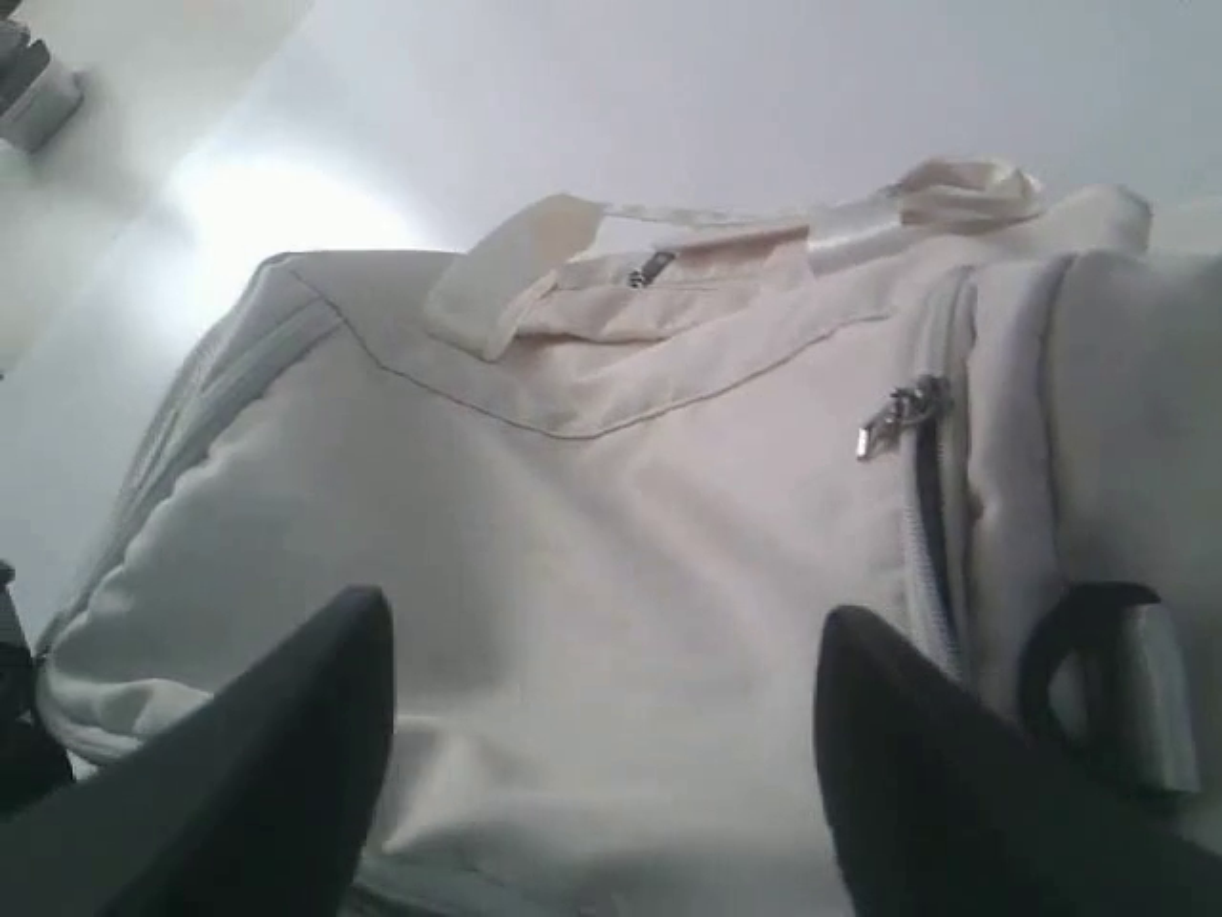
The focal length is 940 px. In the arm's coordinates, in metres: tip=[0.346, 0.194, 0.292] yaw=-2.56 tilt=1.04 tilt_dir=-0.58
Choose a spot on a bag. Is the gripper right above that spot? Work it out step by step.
Bag: at (613, 476)
Spot straight below the gripper: (1049, 886)
Error right in the picture ≈ -0.117 m
Error up in the picture ≈ 0.146 m
Picture right, in the arm's axes = (cos(yaw), sin(yaw)) = (cos(-2.56), sin(-2.56)) = (-0.836, -0.549)
Picture up, in the arm's axes = (-sin(yaw), cos(yaw)) = (0.549, -0.836)
Move = error right · picture right + error up · picture up = -0.117 · (-0.836, -0.549) + 0.146 · (0.549, -0.836) = (0.178, -0.058) m
Target = tip + move = (0.346, 0.194) + (0.178, -0.058) = (0.524, 0.136) m
Length of the move = √(0.178² + (-0.058)²) = 0.187 m
Lined up (within 0.02 m)? 0.187 ≥ 0.02, so no
